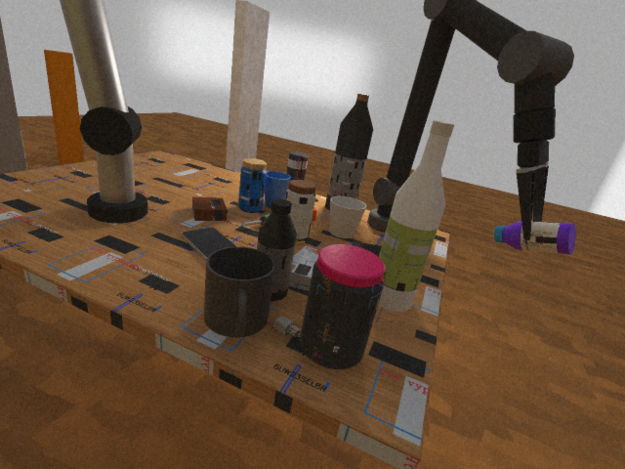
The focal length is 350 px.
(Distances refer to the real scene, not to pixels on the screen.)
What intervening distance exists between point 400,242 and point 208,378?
0.910 metres

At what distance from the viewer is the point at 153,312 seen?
1.588ft

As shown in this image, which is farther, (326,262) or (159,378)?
(159,378)

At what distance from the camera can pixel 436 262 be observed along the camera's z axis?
2.566ft

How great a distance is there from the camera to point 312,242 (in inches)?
30.30

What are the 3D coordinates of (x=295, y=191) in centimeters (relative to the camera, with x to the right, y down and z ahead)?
(-3.5, -9.0, 72.3)

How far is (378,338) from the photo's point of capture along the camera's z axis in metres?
0.511

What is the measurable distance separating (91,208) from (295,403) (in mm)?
568

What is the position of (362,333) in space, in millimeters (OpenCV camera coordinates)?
(61, 120, 422)

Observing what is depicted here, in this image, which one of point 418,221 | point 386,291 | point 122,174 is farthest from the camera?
point 122,174

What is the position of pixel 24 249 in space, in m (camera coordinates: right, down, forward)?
(-0.470, 0.025, 0.569)

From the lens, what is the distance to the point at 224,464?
916mm

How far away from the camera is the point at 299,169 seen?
946mm

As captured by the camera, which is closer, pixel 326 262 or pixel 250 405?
pixel 326 262

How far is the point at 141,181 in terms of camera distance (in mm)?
947

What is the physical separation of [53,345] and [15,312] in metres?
0.260

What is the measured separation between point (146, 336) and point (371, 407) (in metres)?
0.302

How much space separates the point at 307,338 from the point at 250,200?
48.3cm

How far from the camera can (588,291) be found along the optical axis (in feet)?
7.342

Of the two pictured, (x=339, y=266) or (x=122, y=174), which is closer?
(x=339, y=266)

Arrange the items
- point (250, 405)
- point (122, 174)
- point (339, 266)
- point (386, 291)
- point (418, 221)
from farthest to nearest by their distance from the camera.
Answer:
point (250, 405), point (122, 174), point (386, 291), point (418, 221), point (339, 266)

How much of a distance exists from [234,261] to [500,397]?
1.254 meters

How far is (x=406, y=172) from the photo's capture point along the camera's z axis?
84.8 centimetres
